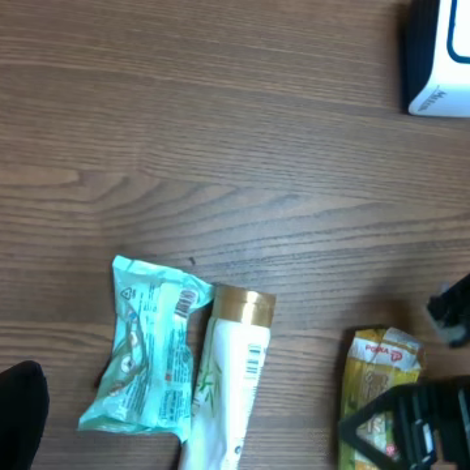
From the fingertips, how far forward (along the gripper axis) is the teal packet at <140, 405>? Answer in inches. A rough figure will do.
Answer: around 6 in
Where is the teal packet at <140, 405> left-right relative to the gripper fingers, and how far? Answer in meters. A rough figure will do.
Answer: 0.09 m to the left
